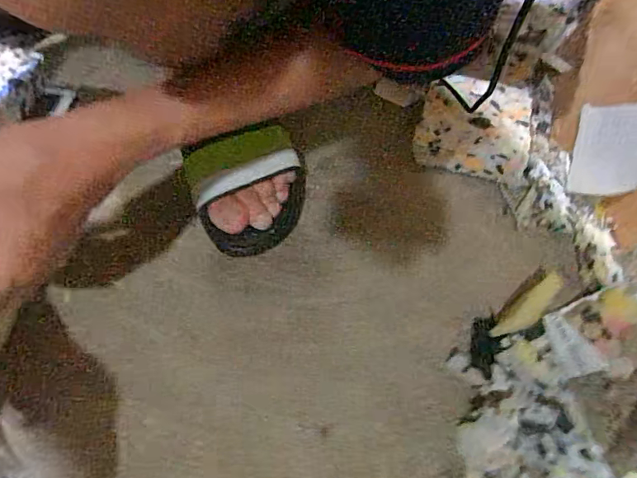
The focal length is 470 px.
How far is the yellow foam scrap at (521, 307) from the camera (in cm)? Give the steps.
Opposite edges: (552, 269), (495, 337)
Actual span ≈ 7.3 cm
Span in the image = √((552 - 495)² + (337 - 269)²) = 89 px
Distance from the camera = focal length × actual span / span in the image = 470 × 7.3 / 89 = 38.6 cm
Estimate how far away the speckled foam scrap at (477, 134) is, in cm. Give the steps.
Opposite edges: (416, 124), (530, 150)
Actual span ≈ 12.3 cm
Span in the image = √((530 - 416)² + (150 - 124)²) = 117 px
Distance from the camera = focal length × actual span / span in the image = 470 × 12.3 / 117 = 49.4 cm
